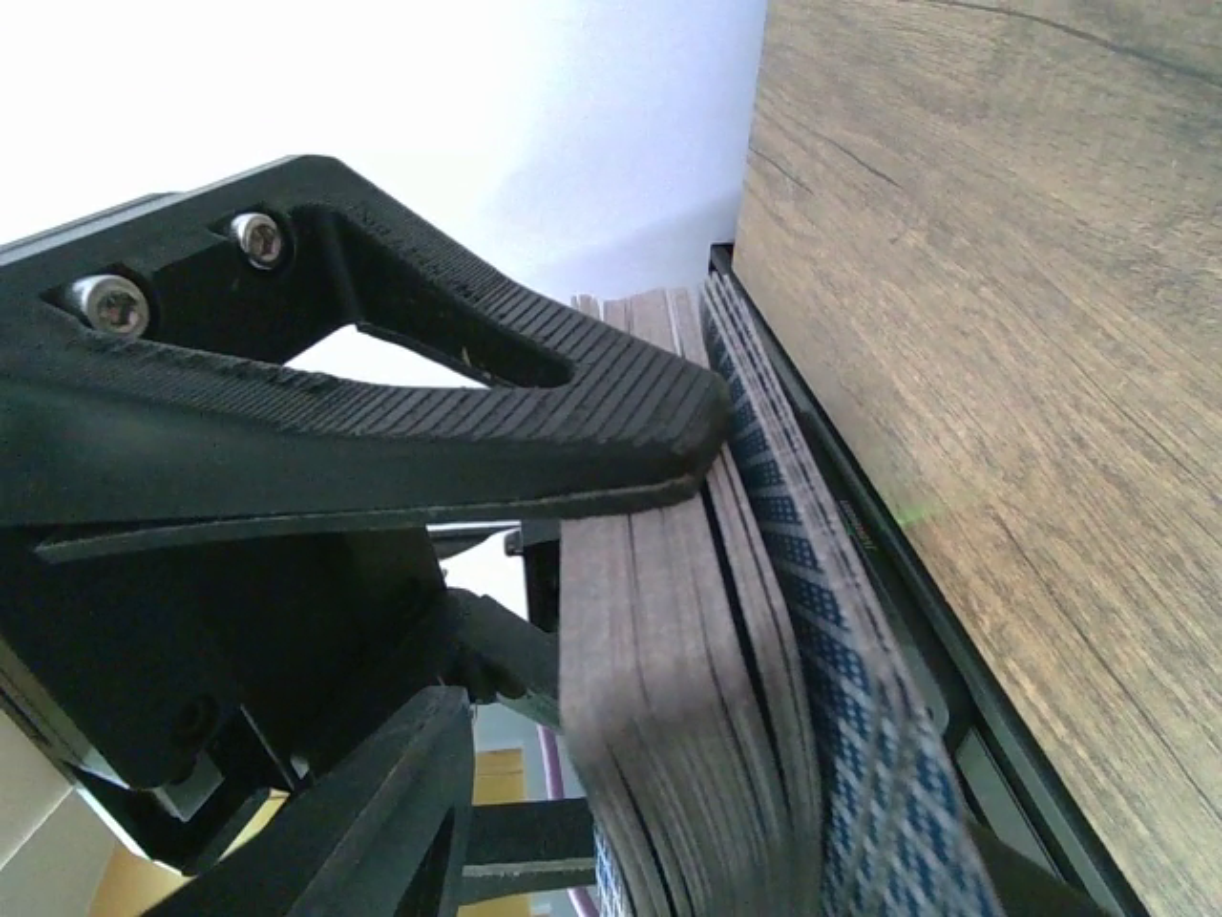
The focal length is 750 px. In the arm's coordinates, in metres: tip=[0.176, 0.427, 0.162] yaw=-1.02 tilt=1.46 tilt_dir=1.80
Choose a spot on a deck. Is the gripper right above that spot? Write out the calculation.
Deck: pixel (669, 669)
Where the gripper would land: (619, 727)
Gap right in the picture ≈ 0.037 m
Gap up in the picture ≈ 0.023 m
Picture right, in the arm's axes = (cos(yaw), sin(yaw)) = (cos(-1.02), sin(-1.02)) = (0.523, -0.852)
Picture up, in the arm's axes = (-sin(yaw), cos(yaw)) = (0.852, 0.523)
Move = gap right × picture right + gap up × picture up = 0.037 × (0.523, -0.852) + 0.023 × (0.852, 0.523) = (0.039, -0.019) m
Target = tip + move = (0.176, 0.427) + (0.039, -0.019) = (0.215, 0.408) m
Length of the move = √(0.039² + (-0.019)²) = 0.043 m
Lined up (within 0.02 m)? 0.043 ≥ 0.02, so no
